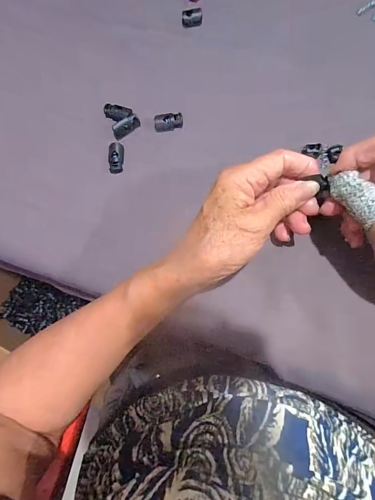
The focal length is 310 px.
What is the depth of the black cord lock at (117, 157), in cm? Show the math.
Endpoints: (116, 141), (116, 174)
True span ≈ 3.3 cm
Span in pixels = 174 - 141 = 33 px
Depth = focal length · true span / span in pixels = 310 · 3.3 / 33 = 31.0 cm
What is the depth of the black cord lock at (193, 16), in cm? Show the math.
Endpoints: (181, 18), (202, 18)
True span ≈ 2.2 cm
Span in pixels = 202 - 181 = 21 px
Depth = focal length · true span / span in pixels = 310 · 2.2 / 21 = 32.5 cm
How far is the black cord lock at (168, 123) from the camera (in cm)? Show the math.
Endpoints: (154, 124), (183, 120)
True span ≈ 2.9 cm
Span in pixels = √((183 - 154)² + (124 - 120)²) = 29 px
Depth = focal length · true span / span in pixels = 310 · 2.9 / 29 = 31.0 cm
